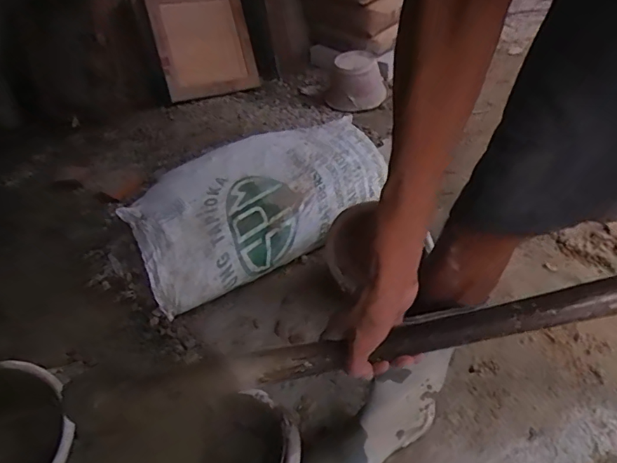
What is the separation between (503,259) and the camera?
67.1 cm

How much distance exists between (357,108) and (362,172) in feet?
2.220

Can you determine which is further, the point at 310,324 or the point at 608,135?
the point at 310,324

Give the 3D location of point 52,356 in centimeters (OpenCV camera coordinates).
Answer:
(-64.6, 31.6, 124.5)

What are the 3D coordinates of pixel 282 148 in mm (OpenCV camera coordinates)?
(-75, -245, 1455)

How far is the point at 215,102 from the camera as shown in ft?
6.716

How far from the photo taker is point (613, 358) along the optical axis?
100.2 centimetres

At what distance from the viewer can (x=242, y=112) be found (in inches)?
75.33

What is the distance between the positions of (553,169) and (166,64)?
181.1 centimetres

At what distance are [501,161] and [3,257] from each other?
1601 millimetres

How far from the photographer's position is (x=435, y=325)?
1.757 feet

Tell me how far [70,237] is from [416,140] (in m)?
1.460

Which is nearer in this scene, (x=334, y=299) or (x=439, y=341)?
(x=439, y=341)

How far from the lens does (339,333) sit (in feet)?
1.773

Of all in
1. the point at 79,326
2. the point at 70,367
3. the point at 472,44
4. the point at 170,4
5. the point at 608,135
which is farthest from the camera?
the point at 170,4

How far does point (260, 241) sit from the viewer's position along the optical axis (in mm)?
1253

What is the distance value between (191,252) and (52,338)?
1.448 feet

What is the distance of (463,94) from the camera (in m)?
0.437

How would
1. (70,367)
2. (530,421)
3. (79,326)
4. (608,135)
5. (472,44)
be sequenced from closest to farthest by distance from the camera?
(472,44) < (608,135) < (530,421) < (70,367) < (79,326)

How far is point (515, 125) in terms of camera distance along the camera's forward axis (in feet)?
1.804

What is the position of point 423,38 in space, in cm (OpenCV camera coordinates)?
(9.8, -16.4, 41.9)

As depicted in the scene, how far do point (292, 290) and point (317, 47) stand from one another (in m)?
1.551

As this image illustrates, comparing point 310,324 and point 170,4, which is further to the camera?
point 170,4
